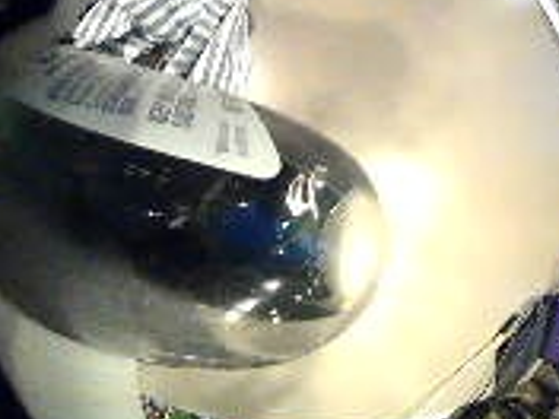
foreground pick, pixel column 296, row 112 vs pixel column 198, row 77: pixel column 198, row 77
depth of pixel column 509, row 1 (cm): 19
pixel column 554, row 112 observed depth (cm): 25
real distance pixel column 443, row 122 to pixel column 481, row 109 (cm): 9
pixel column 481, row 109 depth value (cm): 24
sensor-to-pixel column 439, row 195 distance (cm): 26
